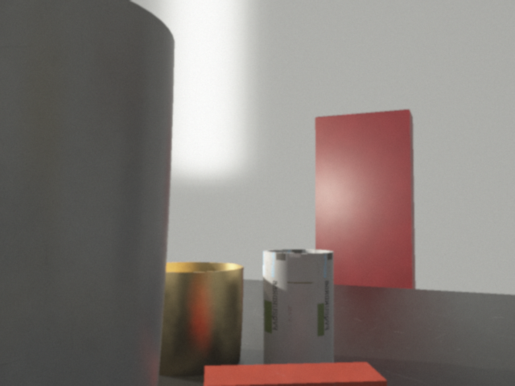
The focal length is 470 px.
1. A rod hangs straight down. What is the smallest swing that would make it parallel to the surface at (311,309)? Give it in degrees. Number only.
0
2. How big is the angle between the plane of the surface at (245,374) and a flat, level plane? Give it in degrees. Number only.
0
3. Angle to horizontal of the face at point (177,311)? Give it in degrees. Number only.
89
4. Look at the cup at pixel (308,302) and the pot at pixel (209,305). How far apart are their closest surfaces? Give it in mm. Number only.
19
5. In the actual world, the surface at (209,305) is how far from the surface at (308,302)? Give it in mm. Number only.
84
